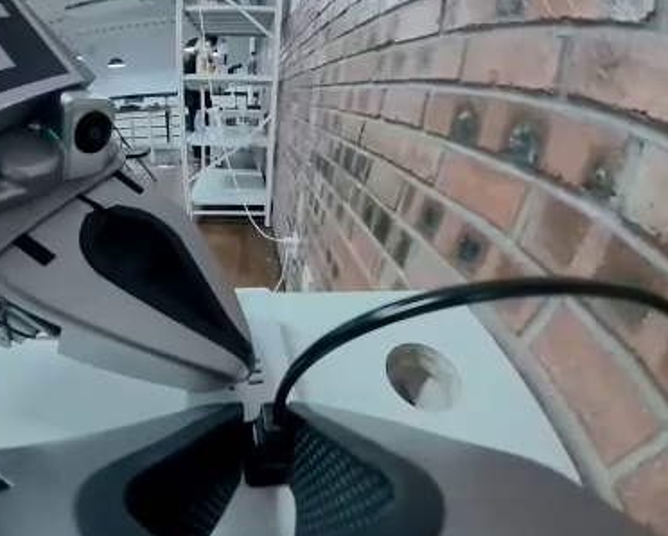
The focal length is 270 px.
the surface at column 284, row 335 distance from the surface at column 379, row 135 (m) = 0.38
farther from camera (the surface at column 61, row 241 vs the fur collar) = No fur collar in this image.
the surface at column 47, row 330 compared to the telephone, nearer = Can't see any telephone.
farther target (the surface at column 365, row 198, the surface at column 309, row 47) = surface at column 309, row 47
